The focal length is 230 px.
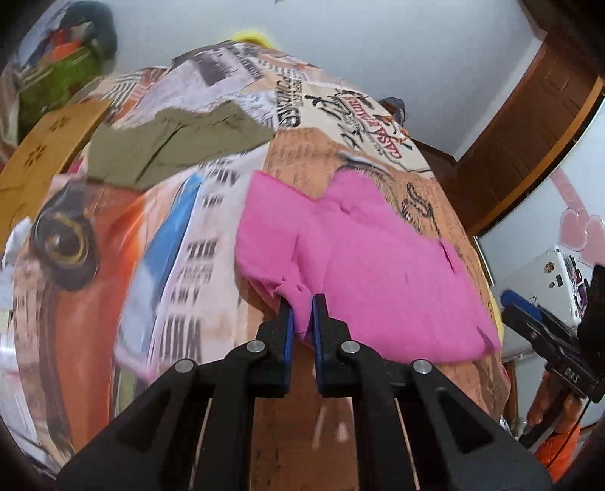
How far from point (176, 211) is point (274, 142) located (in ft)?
0.502

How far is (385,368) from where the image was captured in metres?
0.064

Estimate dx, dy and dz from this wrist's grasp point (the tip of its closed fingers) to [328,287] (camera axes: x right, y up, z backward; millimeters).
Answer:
(15, 9, -4)

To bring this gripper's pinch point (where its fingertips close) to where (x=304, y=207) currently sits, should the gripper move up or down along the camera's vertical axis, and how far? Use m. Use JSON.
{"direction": "up", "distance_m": 0.064}

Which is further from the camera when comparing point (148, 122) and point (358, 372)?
point (148, 122)

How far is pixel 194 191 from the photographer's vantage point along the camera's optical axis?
218 millimetres

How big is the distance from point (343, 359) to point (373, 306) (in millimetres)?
70

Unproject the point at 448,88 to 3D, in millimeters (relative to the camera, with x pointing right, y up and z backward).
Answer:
(1169, 1255, -1288)

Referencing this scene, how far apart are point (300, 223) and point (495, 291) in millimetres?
1155

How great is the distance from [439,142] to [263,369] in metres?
2.427

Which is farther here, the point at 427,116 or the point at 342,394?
the point at 427,116

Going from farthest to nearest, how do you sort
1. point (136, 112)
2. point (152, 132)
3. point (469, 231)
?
point (469, 231)
point (136, 112)
point (152, 132)

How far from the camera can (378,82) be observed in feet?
4.240

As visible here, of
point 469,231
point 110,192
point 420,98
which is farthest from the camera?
point 420,98

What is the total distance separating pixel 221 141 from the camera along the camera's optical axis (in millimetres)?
351

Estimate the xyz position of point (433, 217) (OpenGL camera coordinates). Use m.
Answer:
(0.236, 0.048, -0.377)

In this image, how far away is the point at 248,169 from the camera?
0.249 metres

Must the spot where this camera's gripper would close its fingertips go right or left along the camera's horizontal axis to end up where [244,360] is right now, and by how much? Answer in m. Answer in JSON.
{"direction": "left", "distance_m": 0.019}

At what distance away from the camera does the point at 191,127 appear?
0.358 m

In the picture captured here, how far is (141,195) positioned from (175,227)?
0.140m

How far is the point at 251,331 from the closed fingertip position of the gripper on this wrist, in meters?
0.041

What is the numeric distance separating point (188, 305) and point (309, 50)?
60.30 inches

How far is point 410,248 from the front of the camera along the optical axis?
17.9 centimetres

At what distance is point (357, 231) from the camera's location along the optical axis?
0.545ft

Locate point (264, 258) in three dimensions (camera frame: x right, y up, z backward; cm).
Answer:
(-2.5, -0.9, -14.4)

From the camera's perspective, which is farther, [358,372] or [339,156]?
[339,156]

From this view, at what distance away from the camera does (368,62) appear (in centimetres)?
114.9
